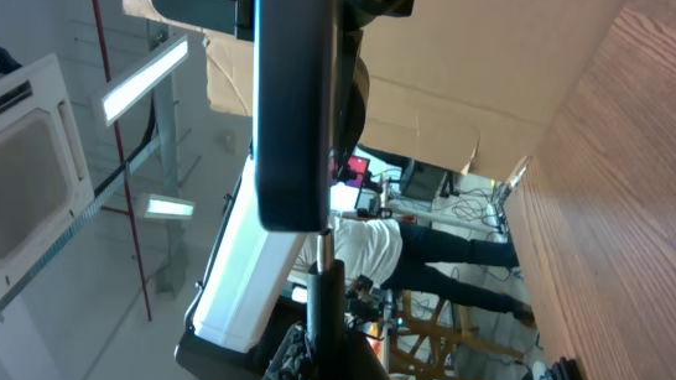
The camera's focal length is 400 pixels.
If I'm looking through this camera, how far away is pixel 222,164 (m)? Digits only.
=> 4.835
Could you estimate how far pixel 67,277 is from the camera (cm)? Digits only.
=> 359.3
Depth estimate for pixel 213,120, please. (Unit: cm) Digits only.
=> 460.7
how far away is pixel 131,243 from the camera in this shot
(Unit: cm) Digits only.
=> 453.3
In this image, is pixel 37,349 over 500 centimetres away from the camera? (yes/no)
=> No.
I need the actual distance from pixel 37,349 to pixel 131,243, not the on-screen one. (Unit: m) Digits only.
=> 1.427
